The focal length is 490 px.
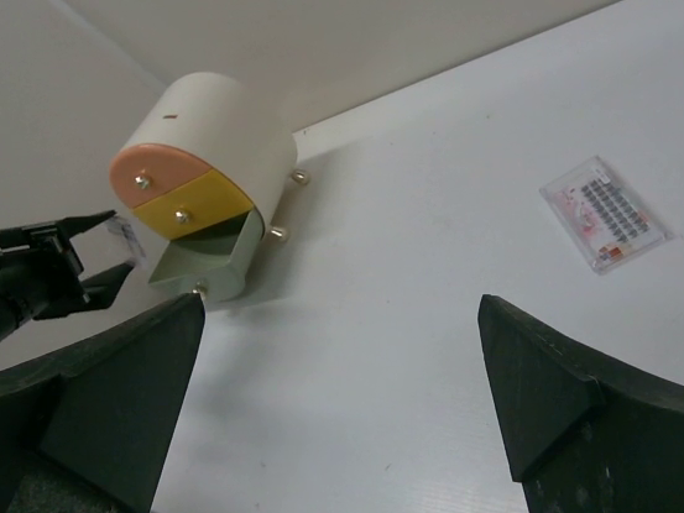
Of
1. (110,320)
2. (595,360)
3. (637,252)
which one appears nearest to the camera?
(595,360)

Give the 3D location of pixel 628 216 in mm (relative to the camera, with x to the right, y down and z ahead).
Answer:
(251, -35, 413)

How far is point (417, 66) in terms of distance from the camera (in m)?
0.766

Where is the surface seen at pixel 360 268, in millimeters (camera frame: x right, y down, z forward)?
(24, 15, 610)

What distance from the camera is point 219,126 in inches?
26.42

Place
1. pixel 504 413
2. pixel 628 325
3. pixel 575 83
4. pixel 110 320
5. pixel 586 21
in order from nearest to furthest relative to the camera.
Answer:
1. pixel 504 413
2. pixel 628 325
3. pixel 575 83
4. pixel 586 21
5. pixel 110 320

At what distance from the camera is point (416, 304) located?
519 mm

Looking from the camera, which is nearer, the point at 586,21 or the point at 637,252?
the point at 637,252

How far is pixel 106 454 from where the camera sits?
0.096 meters

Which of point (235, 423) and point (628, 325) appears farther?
point (235, 423)

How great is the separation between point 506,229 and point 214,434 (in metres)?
0.430

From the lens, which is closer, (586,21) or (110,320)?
(586,21)

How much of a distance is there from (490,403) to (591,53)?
0.433 m

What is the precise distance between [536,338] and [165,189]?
67.1 cm

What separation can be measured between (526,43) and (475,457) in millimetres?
552

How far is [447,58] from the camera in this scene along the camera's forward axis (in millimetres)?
736

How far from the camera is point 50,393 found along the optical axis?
79 millimetres

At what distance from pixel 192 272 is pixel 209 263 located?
0.106ft

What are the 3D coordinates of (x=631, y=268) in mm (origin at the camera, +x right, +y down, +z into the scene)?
(237, 10, 387)

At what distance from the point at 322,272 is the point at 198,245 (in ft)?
0.802

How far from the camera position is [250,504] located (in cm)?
51.3

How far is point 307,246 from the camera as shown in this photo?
72.0 centimetres

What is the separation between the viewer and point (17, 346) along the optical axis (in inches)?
30.15
